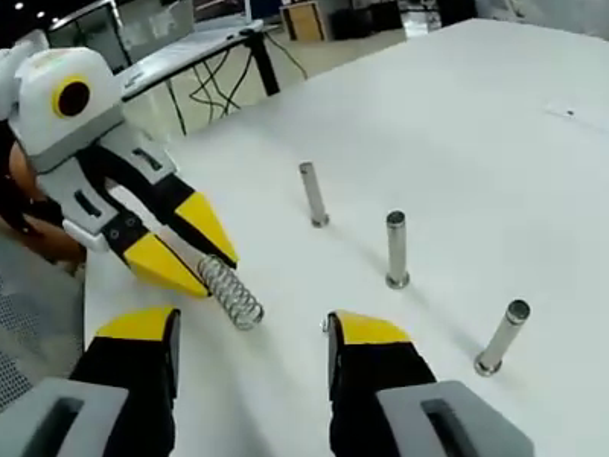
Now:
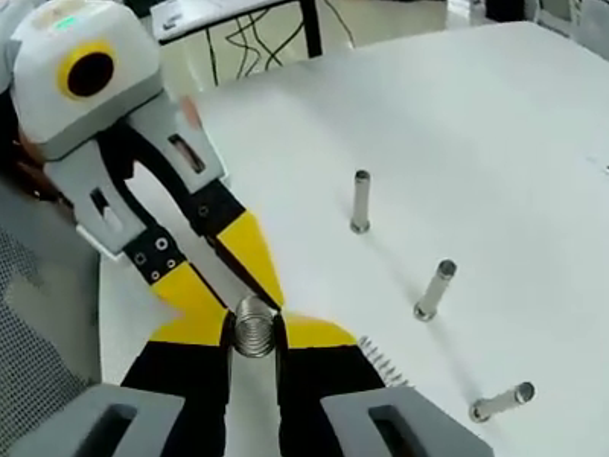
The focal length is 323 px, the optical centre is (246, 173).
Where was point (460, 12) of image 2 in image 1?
[418, 35]
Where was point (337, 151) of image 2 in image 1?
[294, 165]
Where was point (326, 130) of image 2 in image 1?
[283, 150]
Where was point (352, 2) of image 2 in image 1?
[312, 47]
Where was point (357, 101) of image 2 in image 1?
[311, 121]
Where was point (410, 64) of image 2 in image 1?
[360, 81]
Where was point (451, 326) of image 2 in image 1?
[426, 285]
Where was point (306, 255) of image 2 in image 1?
[272, 254]
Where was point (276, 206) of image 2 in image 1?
[240, 220]
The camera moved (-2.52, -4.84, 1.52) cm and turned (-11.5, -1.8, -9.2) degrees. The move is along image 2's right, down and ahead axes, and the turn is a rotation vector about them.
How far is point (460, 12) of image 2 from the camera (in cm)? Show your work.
In image 1: (418, 35)
Lens distortion: too large to triangulate
Estimated depth ≈ 319.4 cm
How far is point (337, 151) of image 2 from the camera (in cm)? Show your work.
In image 1: (294, 165)
Lens distortion: small
With the camera's turn undone = (294, 165) rotated by (11.5, 1.8, 9.2) degrees = (312, 108)
Parallax in y = 108 - 151 = -43 px
Pixels from centre = 108 - 173 = -65 px
Depth = (focal length · move down - pixels from centre · move ahead) / parallax = (323 · (-4.84) - (-65) · 1.52) / (-43) = (-1563.32 - (-98.8)) / (-43) = -1464.52 / (-43) = 34.1 cm
